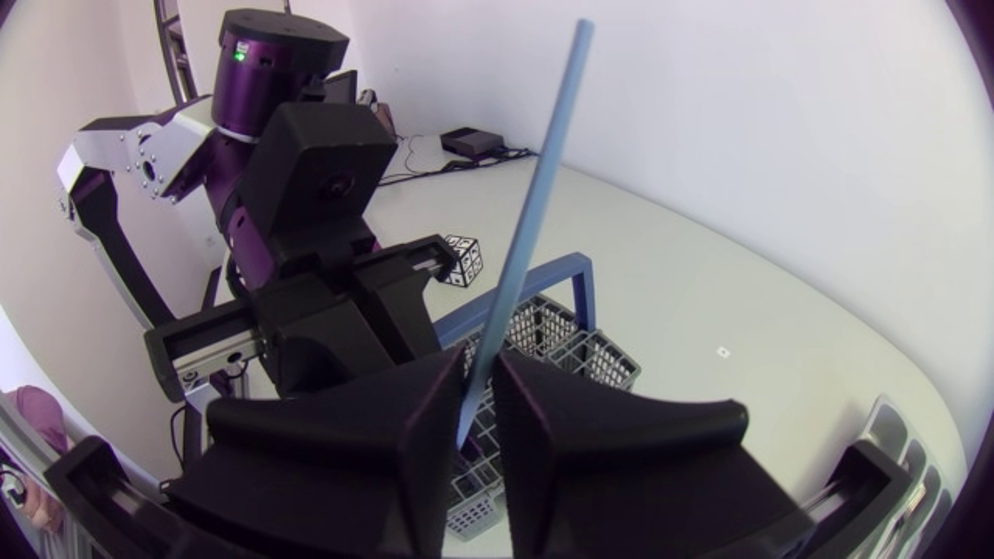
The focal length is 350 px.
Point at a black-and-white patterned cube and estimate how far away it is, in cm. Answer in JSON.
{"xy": [471, 256], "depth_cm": 58.9}
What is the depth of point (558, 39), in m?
0.736
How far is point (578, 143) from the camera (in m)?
0.866
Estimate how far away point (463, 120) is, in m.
1.346
